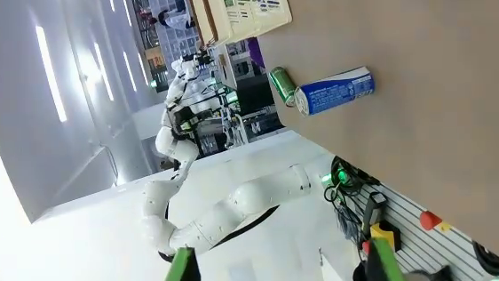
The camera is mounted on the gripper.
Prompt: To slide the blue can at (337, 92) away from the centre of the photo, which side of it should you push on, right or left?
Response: left

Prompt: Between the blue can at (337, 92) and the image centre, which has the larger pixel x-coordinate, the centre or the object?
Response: the object

